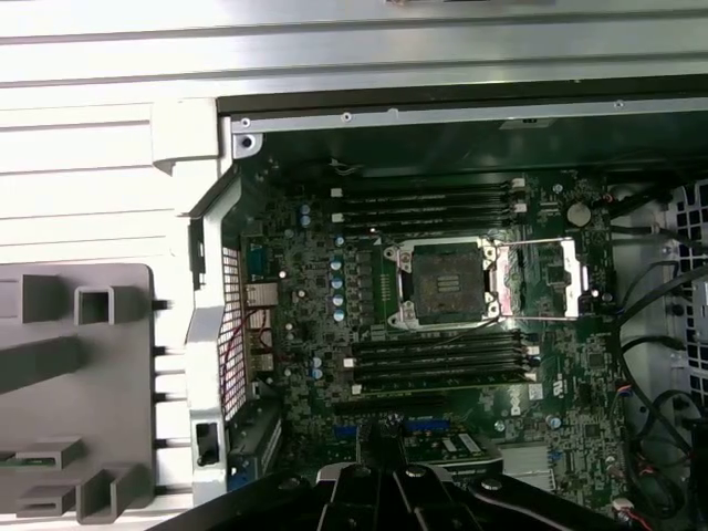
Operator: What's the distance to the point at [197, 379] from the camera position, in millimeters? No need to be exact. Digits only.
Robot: 209
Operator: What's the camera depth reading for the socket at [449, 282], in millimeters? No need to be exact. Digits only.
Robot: 362
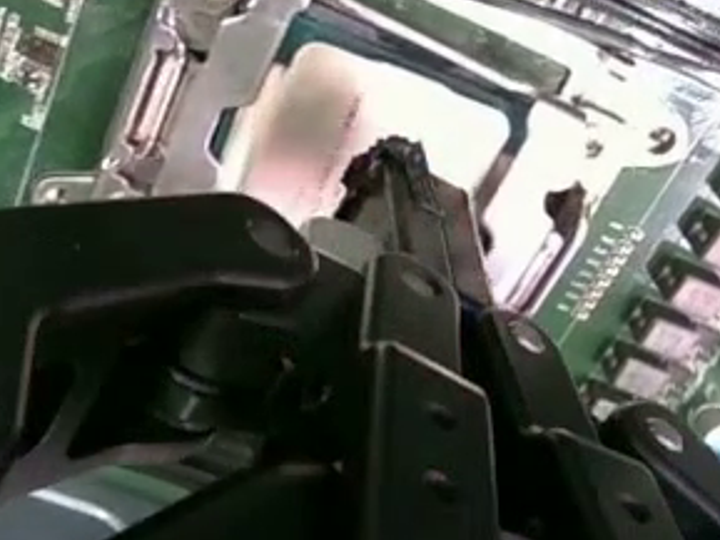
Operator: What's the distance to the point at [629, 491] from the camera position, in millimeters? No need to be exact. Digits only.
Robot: 100
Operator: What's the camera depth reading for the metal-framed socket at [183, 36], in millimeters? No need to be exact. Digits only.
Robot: 162
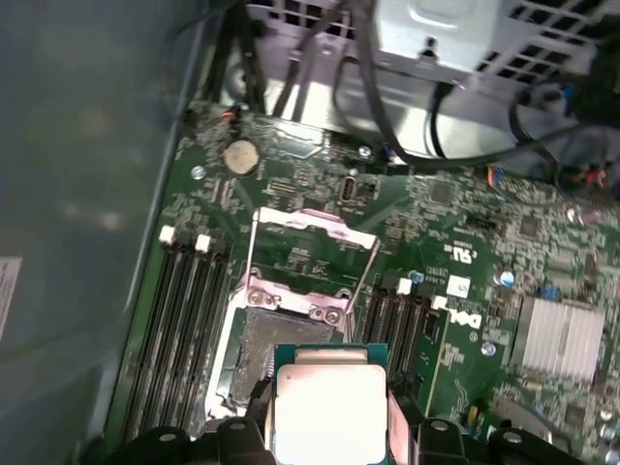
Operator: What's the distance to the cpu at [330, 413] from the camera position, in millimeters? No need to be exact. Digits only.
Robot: 146
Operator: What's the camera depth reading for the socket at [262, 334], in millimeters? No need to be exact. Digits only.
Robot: 224
